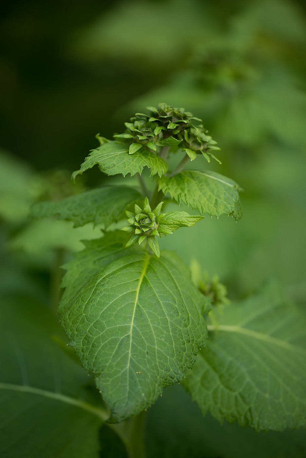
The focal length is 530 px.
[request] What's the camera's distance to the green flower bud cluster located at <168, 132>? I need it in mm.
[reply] approximately 264 mm
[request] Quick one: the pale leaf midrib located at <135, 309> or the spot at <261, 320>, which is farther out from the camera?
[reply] the spot at <261, 320>
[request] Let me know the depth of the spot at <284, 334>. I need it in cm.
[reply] approximately 33.8 cm
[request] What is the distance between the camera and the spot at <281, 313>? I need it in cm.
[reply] approximately 35.7 cm
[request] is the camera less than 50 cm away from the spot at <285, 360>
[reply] yes
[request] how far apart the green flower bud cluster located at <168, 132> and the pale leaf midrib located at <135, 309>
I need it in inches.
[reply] approximately 3.5 in
